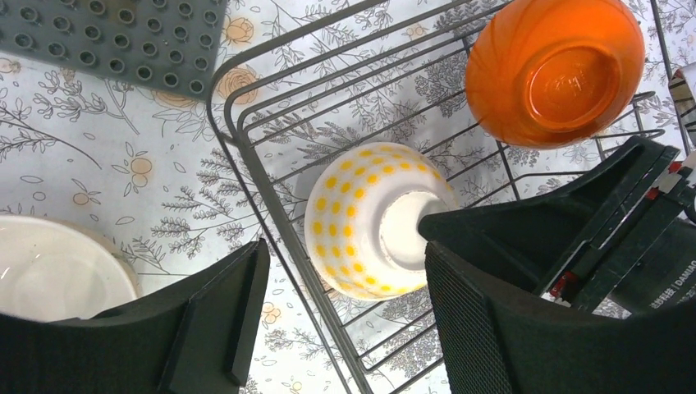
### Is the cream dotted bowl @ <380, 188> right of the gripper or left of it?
Right for the cream dotted bowl @ <380, 188>.

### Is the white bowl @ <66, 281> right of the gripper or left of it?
Left for the white bowl @ <66, 281>.

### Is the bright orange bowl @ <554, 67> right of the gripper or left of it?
Right for the bright orange bowl @ <554, 67>.

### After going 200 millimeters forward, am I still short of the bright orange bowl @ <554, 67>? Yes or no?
no

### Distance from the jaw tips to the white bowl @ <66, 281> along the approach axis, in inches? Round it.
1 inch forward.

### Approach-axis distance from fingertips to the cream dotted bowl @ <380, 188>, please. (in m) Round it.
0.06 meters or so.

